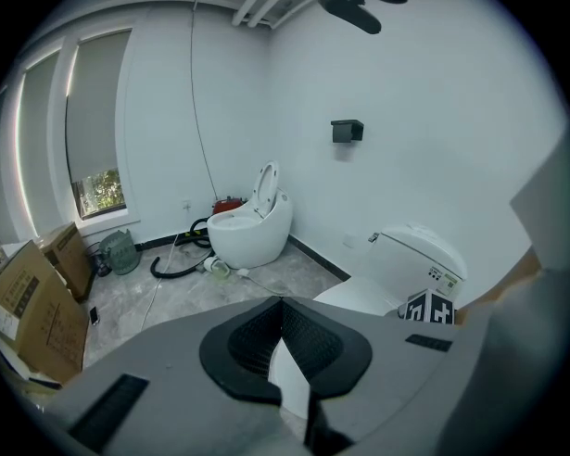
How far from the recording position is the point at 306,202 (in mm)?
1247

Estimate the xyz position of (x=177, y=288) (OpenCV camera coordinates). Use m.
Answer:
(-0.820, 0.471, 0.859)

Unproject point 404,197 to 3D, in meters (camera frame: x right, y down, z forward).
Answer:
(0.662, -0.164, 0.627)

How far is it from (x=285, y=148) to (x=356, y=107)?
2.539ft

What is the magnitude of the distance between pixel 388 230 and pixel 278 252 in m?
0.911

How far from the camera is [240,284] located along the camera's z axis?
100.5 cm

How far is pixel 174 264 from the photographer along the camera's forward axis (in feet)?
3.545

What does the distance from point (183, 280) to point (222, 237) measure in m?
0.523

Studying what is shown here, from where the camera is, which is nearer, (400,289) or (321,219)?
(400,289)

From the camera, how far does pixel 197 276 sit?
100.4 cm

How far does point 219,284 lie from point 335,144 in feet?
4.430

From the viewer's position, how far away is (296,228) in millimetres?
1456

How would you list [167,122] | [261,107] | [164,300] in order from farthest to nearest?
[261,107] → [167,122] → [164,300]

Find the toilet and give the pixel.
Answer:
[420,253]

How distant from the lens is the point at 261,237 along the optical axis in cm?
101.0

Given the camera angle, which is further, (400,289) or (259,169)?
(259,169)

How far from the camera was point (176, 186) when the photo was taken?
3.975 feet

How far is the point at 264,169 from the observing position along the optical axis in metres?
1.116
